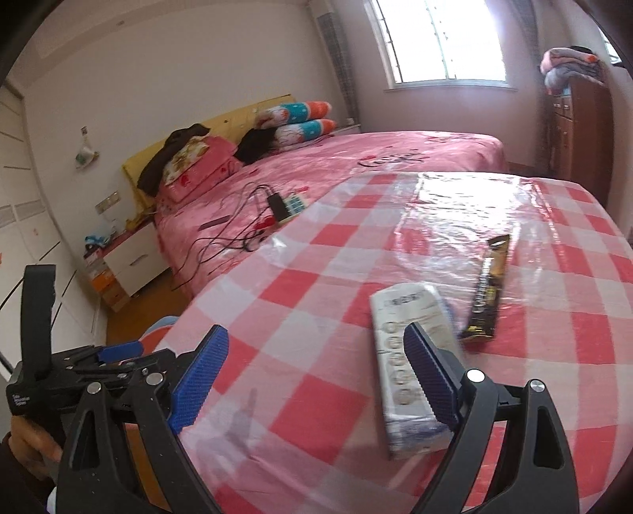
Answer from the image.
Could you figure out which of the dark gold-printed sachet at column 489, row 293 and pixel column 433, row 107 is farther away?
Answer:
Pixel column 433, row 107.
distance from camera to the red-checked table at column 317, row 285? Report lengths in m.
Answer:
0.271m.
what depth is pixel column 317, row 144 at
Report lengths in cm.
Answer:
187.5cm.
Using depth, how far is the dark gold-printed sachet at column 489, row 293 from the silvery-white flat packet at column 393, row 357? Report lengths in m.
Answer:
0.108m.
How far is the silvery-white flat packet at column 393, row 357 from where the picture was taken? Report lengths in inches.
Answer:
5.8in.
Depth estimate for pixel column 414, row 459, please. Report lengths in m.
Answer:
0.104m.
